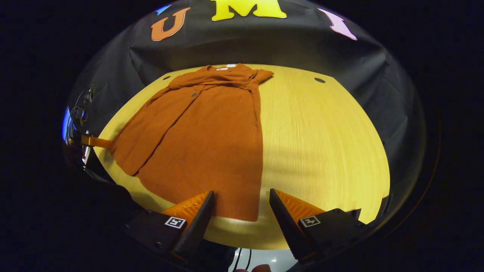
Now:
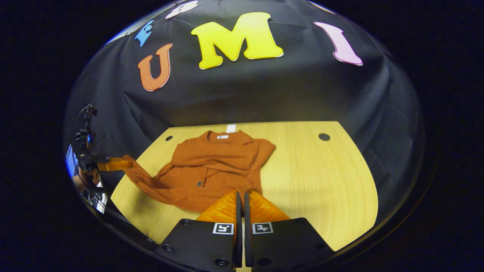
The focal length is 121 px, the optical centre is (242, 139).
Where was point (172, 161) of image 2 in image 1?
[169, 85]
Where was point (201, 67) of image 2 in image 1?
[213, 19]
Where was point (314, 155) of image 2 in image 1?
[310, 88]
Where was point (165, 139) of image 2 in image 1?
[162, 79]
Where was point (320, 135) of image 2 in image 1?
[316, 78]
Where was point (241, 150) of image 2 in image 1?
[241, 72]
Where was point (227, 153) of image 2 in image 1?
[227, 73]
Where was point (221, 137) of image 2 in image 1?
[220, 69]
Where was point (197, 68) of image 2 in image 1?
[209, 20]
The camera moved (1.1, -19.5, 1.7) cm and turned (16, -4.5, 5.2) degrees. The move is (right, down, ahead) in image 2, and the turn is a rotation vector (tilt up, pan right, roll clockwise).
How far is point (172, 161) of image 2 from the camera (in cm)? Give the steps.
Match in image 1: (169, 85)
Lens distortion: too large to triangulate
Depth by eye: about 40.9 cm
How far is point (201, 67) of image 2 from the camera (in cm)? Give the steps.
Match in image 1: (213, 19)
Lens distortion: too large to triangulate
Depth by eye: about 42.6 cm
